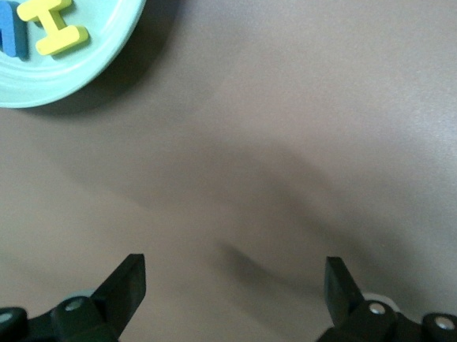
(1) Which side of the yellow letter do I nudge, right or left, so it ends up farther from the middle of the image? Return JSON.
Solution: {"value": "right"}
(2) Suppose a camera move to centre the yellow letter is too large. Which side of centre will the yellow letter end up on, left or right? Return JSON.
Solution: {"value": "right"}
